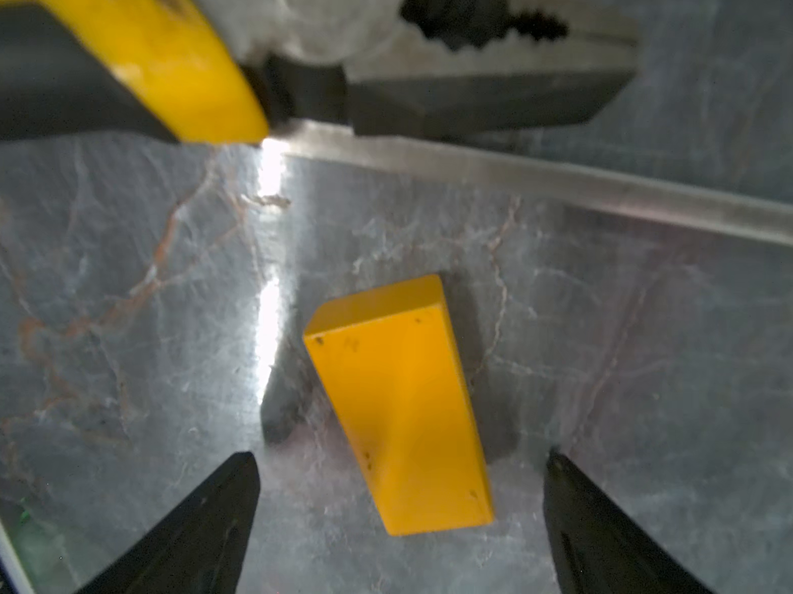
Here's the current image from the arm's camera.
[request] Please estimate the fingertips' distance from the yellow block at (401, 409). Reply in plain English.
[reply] Straight-line range from the fingertips to the yellow block at (401, 409): 0.033 m.
